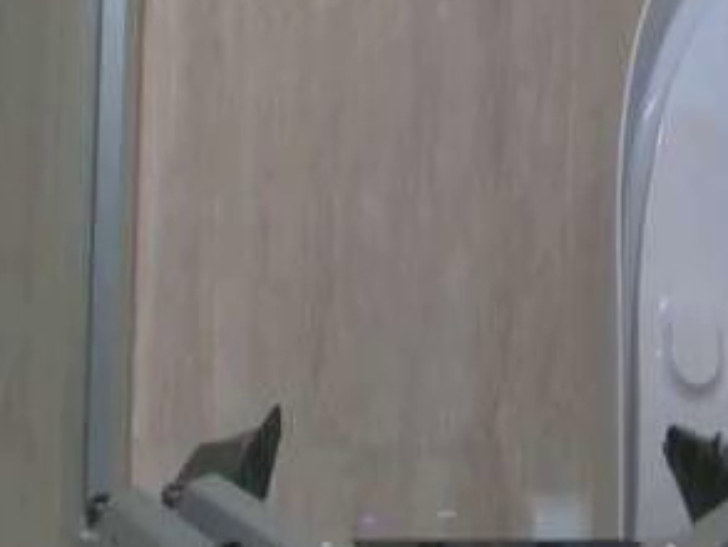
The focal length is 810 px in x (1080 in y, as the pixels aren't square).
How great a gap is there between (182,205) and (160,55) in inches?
4.61

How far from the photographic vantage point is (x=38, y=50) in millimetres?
754

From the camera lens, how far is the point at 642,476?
44.3cm

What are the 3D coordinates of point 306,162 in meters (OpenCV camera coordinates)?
(-0.056, -0.083, 0.820)

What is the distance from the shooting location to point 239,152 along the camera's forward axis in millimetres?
825

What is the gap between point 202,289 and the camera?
0.82m

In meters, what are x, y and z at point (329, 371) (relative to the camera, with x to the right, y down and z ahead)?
(-0.033, 0.073, 0.815)

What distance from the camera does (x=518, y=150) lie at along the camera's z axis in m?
0.81

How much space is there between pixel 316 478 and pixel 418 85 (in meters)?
0.31

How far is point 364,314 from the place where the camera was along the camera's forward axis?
0.81 metres

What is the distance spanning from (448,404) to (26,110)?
439 mm

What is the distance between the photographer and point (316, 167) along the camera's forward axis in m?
0.82

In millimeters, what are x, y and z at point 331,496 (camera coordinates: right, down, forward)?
(-30, 164, 816)

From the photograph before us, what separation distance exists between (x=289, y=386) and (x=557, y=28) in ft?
1.25

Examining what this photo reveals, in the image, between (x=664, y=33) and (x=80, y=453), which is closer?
(x=664, y=33)

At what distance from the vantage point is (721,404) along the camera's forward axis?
0.45 m

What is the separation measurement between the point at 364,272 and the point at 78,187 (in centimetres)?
27.4

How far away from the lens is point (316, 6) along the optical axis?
2.702 feet

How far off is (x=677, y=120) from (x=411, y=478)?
0.42 meters

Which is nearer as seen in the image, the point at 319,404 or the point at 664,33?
the point at 664,33

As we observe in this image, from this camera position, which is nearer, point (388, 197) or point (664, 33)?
point (664, 33)
